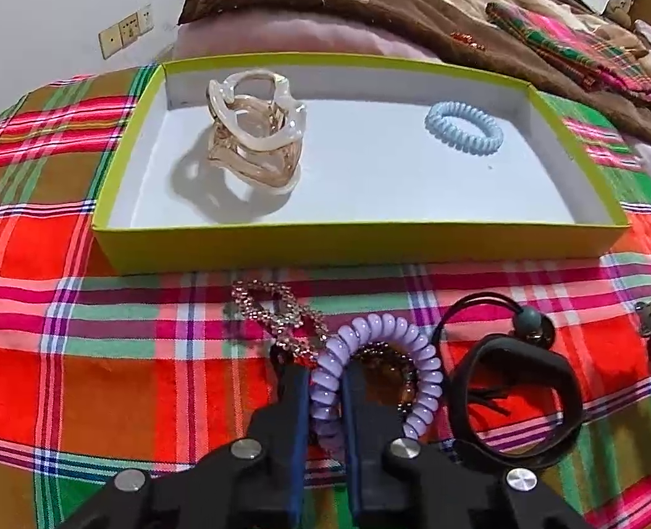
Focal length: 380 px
Find the depth of the spot at [479, 257]. Measure in m. Return JSON. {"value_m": 0.178}
In this picture, how far from the camera is the spot at [358, 190] (m)? Return JSON. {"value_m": 0.199}
Give the depth of the spot at [583, 113] relative to the camera. Measure in m. Return JSON. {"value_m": 0.311}
Say whether the spot at [341, 164] sits closer to the lens than the spot at [136, 351] does. Return JSON. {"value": false}
Can you tell how far the spot at [556, 383] is from the camera (m)? Return JSON. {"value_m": 0.136}
Guess how far the spot at [362, 231] is from the lens. Measure in m. Return JSON. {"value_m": 0.149}
